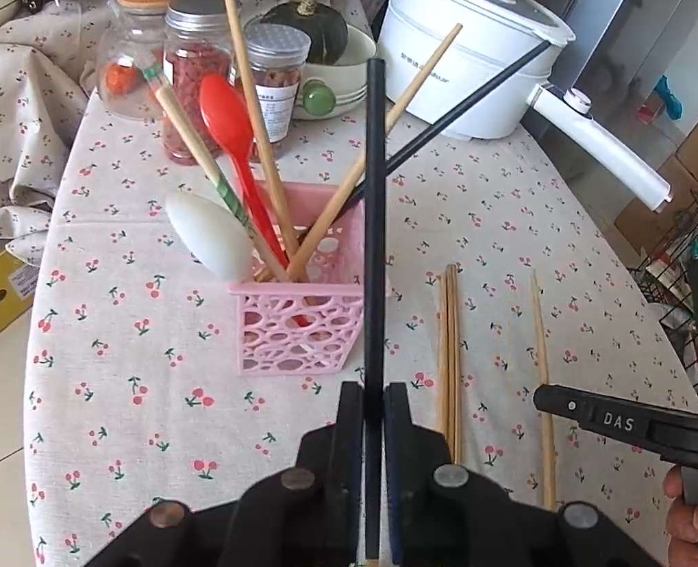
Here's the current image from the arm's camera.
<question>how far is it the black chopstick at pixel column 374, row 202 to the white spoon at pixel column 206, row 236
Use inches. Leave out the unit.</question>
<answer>3.1</answer>
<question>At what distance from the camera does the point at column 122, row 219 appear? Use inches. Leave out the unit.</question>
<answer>11.9</answer>
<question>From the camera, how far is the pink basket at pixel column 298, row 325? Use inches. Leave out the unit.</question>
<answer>8.9</answer>
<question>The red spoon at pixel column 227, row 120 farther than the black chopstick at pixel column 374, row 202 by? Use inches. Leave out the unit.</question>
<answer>3.3</answer>
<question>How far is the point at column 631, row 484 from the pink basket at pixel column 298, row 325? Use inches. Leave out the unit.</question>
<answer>11.8</answer>
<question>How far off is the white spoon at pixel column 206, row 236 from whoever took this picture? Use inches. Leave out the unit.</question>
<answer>6.3</answer>
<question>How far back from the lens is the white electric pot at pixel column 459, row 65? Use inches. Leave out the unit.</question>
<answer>15.9</answer>
